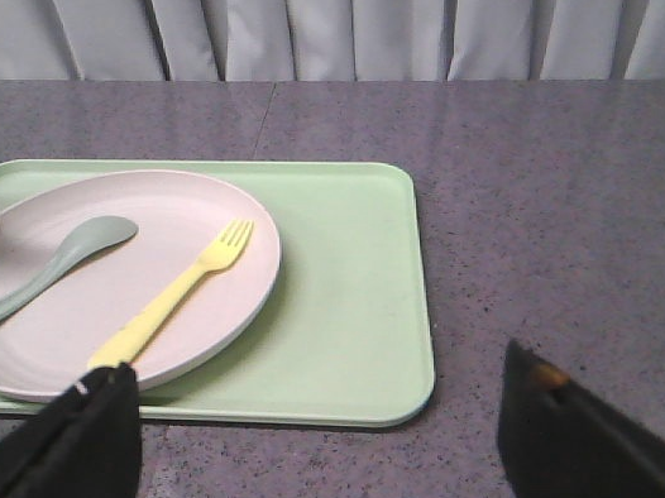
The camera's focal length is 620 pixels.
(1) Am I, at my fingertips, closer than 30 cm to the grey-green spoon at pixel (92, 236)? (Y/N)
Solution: N
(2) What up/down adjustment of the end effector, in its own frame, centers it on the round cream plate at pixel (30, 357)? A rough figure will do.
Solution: The TCP, moving up or down in the gripper's frame to center on the round cream plate at pixel (30, 357), needs to go 14 cm down.
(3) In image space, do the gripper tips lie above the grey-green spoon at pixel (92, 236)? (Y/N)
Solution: N.
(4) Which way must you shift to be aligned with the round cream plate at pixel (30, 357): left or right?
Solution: The round cream plate at pixel (30, 357) lies to the gripper's left.
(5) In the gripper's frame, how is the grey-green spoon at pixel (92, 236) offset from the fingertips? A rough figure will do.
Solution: In the end effector's own frame, reaching the grey-green spoon at pixel (92, 236) takes a move of 16 cm left, 9 cm down and 33 cm forward.
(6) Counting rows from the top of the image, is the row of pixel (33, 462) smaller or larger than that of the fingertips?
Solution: The row number is larger for pixel (33, 462).
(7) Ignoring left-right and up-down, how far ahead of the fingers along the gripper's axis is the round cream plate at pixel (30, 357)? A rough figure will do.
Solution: For the fingertips to be even with the round cream plate at pixel (30, 357), the arm must advance 24 cm.
